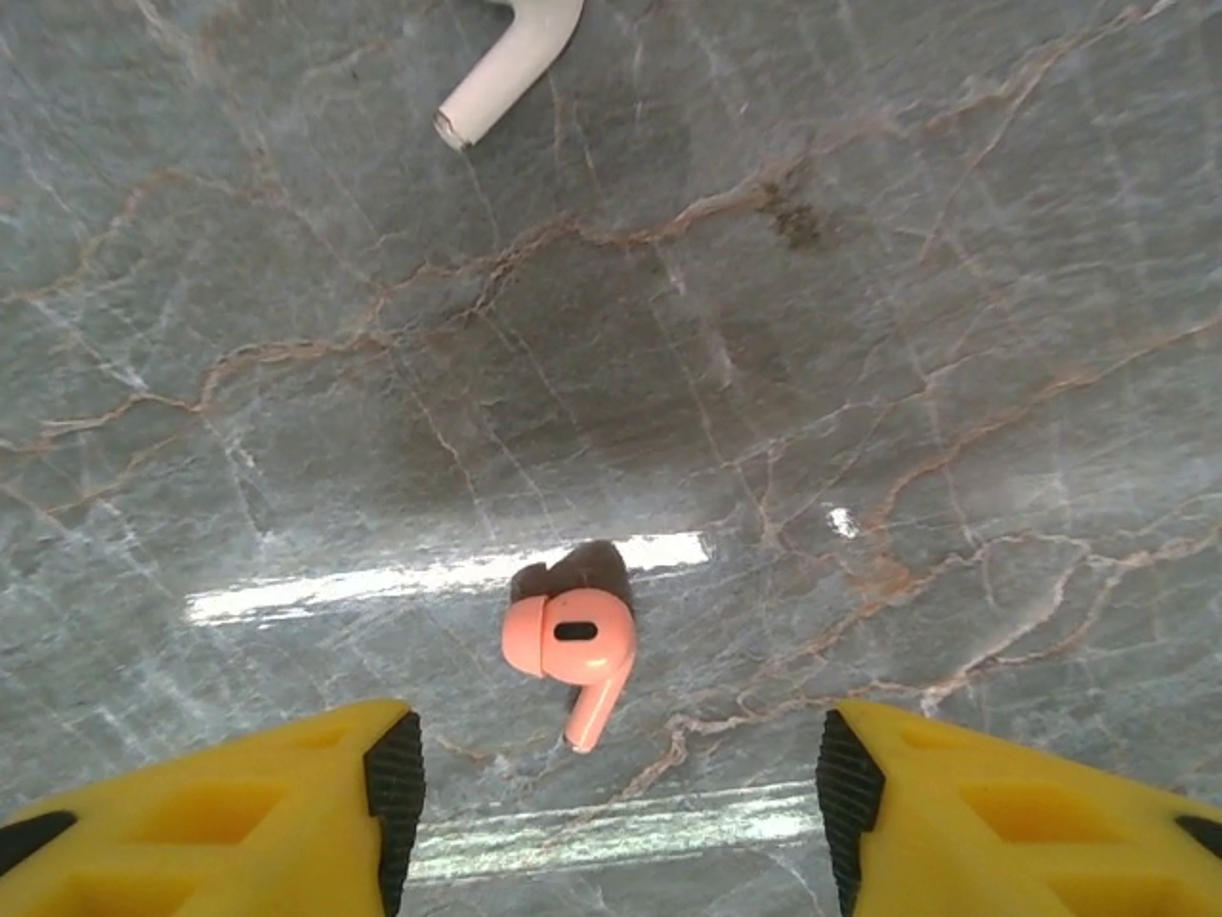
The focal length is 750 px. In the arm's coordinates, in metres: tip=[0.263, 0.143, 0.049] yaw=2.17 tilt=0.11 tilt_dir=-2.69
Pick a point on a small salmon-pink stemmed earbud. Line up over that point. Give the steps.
Small salmon-pink stemmed earbud: pixel (575, 639)
Spot straight below the gripper: (618, 624)
Offset right in the picture ≈ -0.007 m
Offset up in the picture ≈ -0.001 m
Picture right, in the arm's axes = (cos(yaw), sin(yaw)) = (cos(2.17), sin(2.17)) = (-0.564, 0.826)
Picture up, in the arm's axes = (-sin(yaw), cos(yaw)) = (-0.826, -0.564)
Move = offset right * picture right + offset up * picture up = -0.007 * (-0.564, 0.826) + (-0.001) * (-0.826, -0.564) = (0.005, -0.005) m
Target = tip + move = (0.263, 0.143) + (0.005, -0.005) = (0.268, 0.138) m
Length of the move = sqrt(0.005^2 + (-0.005)^2) = 0.007 m
Lined up before moving (within 0.02 m)? 0.007 < 0.02, so yes
